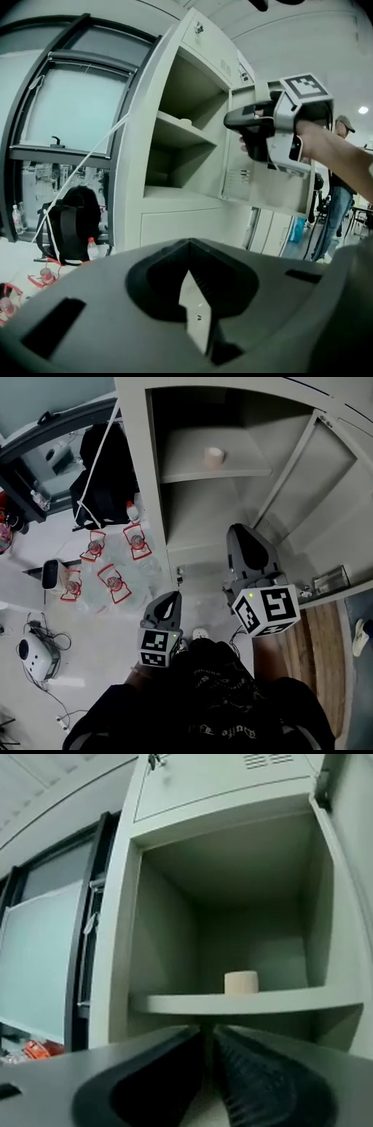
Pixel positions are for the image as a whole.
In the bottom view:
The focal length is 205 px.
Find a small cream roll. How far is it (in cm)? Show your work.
Position in the image: (240, 980)
Endpoints: (224, 983), (257, 983)
Span in pixels = 257 - 224 = 33 px
Real span ≈ 4.1 cm
Distance = focal length * real span / span in pixels = 205 * 4.1 / 33 = 25.5 cm
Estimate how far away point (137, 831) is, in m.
0.27
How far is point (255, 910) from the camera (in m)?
0.60
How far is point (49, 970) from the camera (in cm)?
132.9
